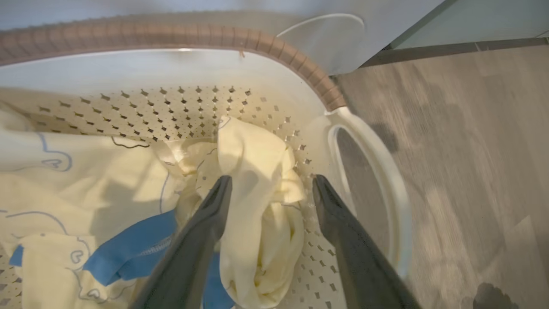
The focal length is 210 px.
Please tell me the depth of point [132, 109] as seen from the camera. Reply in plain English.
From the lens, point [132, 109] is about 13.5 cm away.
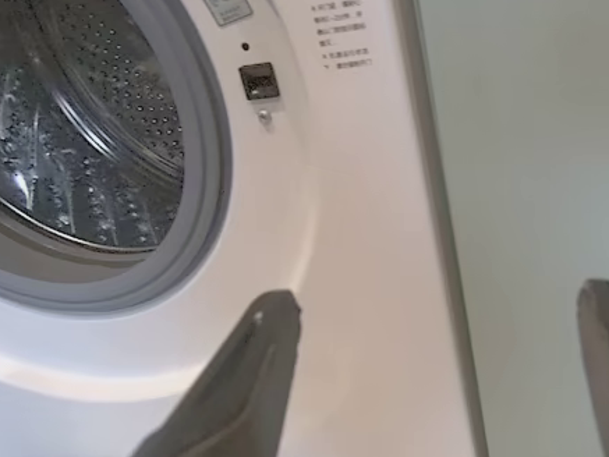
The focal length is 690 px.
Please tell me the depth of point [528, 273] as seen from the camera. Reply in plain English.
From the lens, point [528, 273] is about 42.3 cm away.
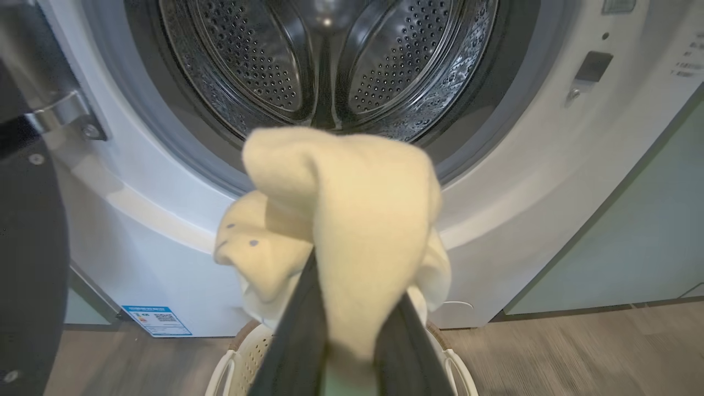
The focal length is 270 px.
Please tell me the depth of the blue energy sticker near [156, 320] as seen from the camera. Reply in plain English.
From the lens, the blue energy sticker near [156, 320] is about 40.5 cm away.
